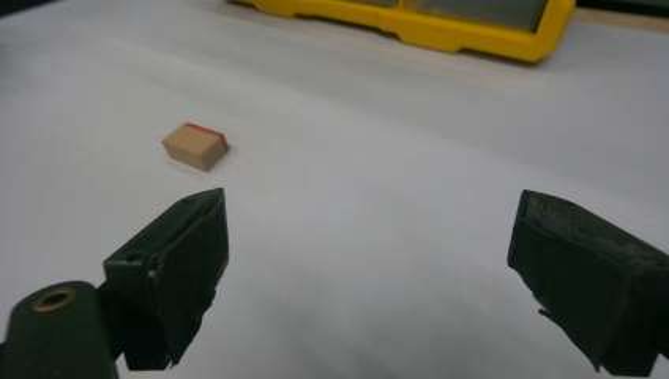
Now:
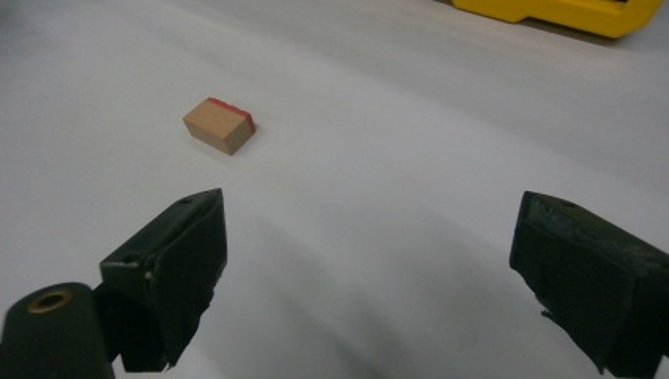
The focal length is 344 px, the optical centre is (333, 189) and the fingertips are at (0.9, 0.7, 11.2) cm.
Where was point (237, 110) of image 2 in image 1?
[212, 132]
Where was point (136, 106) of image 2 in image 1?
[117, 134]
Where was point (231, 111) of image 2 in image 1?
[206, 133]
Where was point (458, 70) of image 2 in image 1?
[407, 92]
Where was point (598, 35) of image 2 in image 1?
[521, 61]
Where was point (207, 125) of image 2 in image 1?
[184, 145]
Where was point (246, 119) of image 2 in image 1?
[220, 139]
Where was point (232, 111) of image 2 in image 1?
[207, 133]
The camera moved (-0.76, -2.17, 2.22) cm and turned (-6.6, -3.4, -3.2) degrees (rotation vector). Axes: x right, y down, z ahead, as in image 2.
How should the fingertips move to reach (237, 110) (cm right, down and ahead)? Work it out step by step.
Match in image 1: (212, 132)
Lens distortion: small
Corrected for the turn = (212, 132) rotated by (6.6, 3.4, 3.2) degrees = (236, 86)
Parallax in y = 86 - 110 = -24 px
Pixels from centre = 86 - 189 = -103 px
Depth = (focal length × move down - pixels from centre × move ahead) / parallax = (344 × (-2.17) - (-103) × 2.22) / (-24) = (-746.48 - (-228.66)) / (-24) = -517.82 / (-24) = 21.6 cm
Right of the camera = (x - centre x) × depth / focal length = (237 - 333) × 21.6 / 344 = -6.0 cm
Down from the camera = (y - centre y) × depth / focal length = (110 - 189) × 21.6 / 344 = -5.0 cm
From the fingertips = (right, down, depth) - fingertips = (-6.0, -5.0, 21.6) - (0.9, 0.7, 11.2) = (-6.9, -5.7, 10.4) cm
Between the fingers? no
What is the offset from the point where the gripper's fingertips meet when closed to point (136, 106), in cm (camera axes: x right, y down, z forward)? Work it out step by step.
Match in image 1: (117, 134)
Lens distortion: small
Corrected for the turn = (117, 134) rotated by (6.6, 3.4, 3.2) degrees = (144, 84)
Parallax in y = 84 - 106 = -22 px
Pixels from centre = 84 - 189 = -105 px
Depth = (focal length × move down - pixels from centre × move ahead) / parallax = (344 × (-2.17) - (-105) × 2.22) / (-22) = (-746.48 - (-233.1)) / (-22) = -513.38 / (-22) = 23.3 cm
Right of the camera ≈ -13.5 cm
Down from the camera ≈ -5.6 cm
From the fingertips = (right, down, depth) - fingertips = (-13.5, -5.6, 23.3) - (0.9, 0.7, 11.2) = (-14.4, -6.3, 12.1) cm
Between the fingers? no
